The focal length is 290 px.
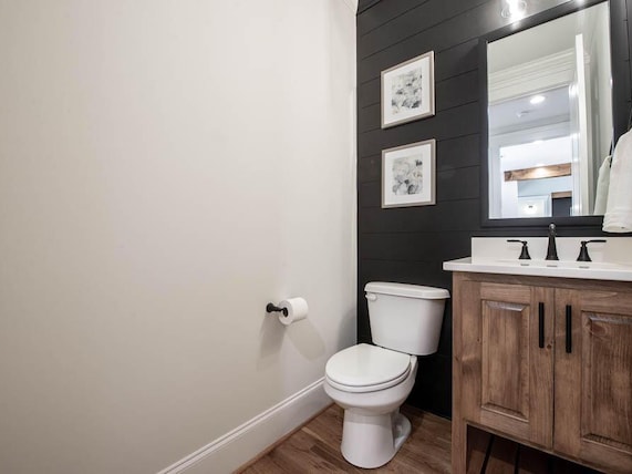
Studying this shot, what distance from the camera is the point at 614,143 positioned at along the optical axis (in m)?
1.24

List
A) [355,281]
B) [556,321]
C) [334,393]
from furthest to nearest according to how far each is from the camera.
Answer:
1. [355,281]
2. [334,393]
3. [556,321]

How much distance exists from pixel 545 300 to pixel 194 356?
50.8 inches

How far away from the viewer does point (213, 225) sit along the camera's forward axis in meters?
1.21

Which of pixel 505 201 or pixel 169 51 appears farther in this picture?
pixel 505 201

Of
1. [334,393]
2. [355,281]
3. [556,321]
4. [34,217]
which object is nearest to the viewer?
[34,217]

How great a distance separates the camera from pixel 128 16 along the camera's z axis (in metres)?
0.96

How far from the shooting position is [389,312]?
1606 millimetres

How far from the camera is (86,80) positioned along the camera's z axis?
87cm

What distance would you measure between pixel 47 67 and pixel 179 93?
39cm

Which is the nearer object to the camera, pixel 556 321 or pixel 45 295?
pixel 45 295

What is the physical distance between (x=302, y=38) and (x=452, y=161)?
108cm

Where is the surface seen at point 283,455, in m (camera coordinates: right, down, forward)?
(-0.15, 1.03, 1.36)

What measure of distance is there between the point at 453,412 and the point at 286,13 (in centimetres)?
203

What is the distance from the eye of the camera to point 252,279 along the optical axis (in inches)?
53.4

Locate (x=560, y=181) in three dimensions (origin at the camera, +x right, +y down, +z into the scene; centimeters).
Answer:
(113, -26, 138)

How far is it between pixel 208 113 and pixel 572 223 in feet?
5.40

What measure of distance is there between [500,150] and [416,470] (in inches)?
61.5

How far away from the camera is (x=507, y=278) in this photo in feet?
3.50

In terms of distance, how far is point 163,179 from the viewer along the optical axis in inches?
41.4

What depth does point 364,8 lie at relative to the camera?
2017 mm

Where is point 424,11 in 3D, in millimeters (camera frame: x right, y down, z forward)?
(646, -1346, 1755)

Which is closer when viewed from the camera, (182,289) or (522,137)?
(182,289)
